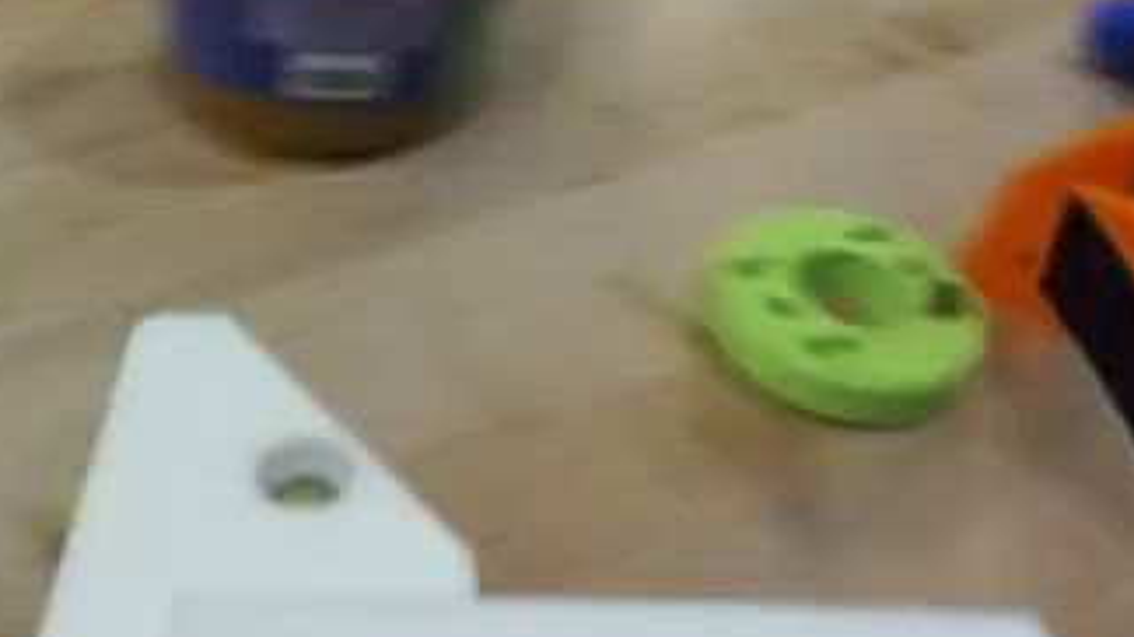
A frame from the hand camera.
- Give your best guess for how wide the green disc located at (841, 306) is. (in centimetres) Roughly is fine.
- Maybe 9 centimetres.
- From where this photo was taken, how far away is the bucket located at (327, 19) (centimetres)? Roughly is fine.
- The depth is 43 centimetres.
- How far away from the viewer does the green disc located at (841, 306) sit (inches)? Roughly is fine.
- Somewhere near 17 inches.
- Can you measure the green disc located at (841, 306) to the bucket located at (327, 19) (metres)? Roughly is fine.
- Straight line: 0.20 metres.
